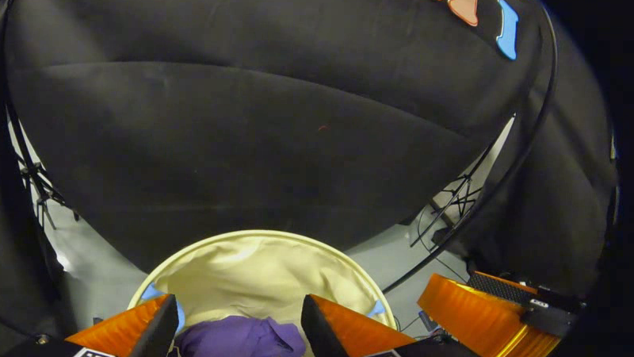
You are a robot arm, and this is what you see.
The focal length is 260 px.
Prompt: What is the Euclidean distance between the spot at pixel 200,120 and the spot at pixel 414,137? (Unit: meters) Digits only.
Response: 0.488

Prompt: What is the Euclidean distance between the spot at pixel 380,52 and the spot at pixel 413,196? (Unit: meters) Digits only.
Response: 0.518

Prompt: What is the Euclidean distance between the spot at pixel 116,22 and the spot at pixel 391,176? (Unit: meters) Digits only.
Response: 0.711

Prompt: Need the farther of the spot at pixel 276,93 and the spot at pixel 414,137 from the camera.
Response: spot at pixel 414,137

